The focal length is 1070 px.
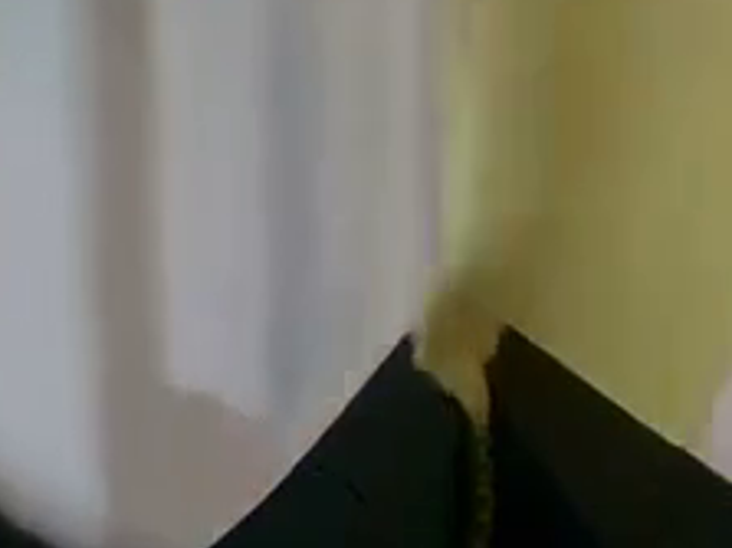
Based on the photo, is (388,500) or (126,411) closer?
(388,500)

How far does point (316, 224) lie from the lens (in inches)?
11.82

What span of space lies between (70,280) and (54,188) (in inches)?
1.33

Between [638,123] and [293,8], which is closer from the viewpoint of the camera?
[638,123]

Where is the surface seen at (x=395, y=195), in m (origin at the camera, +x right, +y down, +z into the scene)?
(0.008, -0.021, 0.281)

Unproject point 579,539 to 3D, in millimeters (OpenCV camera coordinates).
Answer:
(13, 16, 68)

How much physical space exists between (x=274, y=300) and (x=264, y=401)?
36mm

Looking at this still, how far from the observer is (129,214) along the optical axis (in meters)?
0.346

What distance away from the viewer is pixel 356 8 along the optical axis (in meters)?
0.269

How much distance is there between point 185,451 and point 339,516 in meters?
0.310

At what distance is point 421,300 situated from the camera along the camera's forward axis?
0.287 m

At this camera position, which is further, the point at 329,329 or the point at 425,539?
the point at 329,329

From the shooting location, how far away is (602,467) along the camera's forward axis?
0.074 metres

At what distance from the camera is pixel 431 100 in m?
0.265

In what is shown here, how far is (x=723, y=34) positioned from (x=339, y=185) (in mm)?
114

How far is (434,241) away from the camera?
0.278 metres

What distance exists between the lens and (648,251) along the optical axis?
0.774 feet

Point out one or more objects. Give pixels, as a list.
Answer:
- yellow towel (448, 336)
